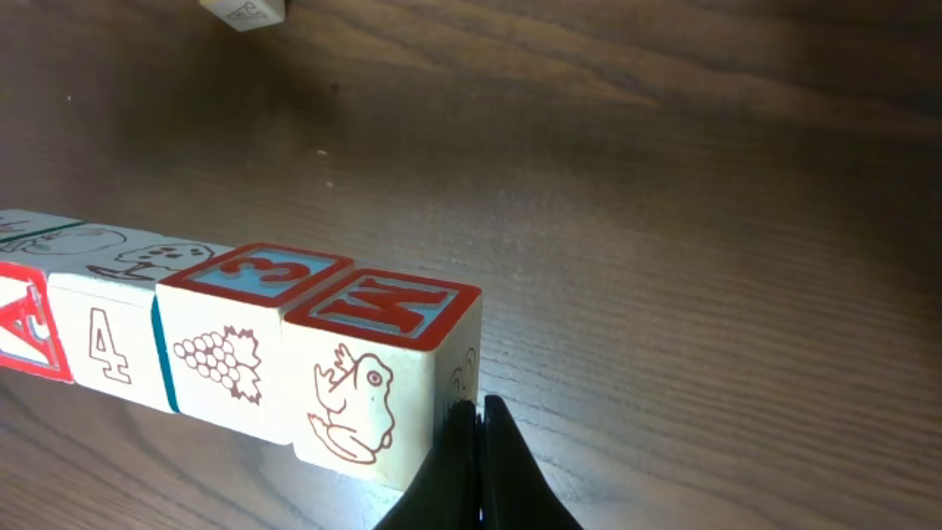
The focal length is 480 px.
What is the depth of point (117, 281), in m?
0.093
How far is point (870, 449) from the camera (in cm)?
20.1
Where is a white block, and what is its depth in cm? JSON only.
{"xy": [380, 339], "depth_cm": 8.0}
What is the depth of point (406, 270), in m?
0.242
